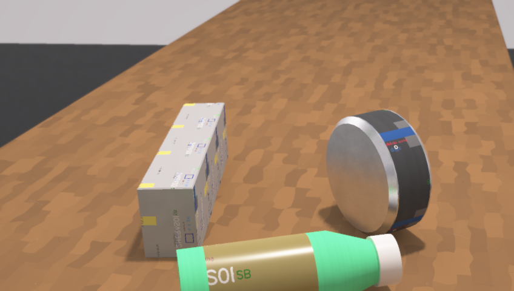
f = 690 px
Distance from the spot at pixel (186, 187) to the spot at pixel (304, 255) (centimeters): 10.3
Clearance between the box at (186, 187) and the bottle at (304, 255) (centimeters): 4.7
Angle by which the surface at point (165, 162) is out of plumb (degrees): 90
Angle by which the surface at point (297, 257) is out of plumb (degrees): 53
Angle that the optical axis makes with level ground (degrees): 21
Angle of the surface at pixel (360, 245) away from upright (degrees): 65
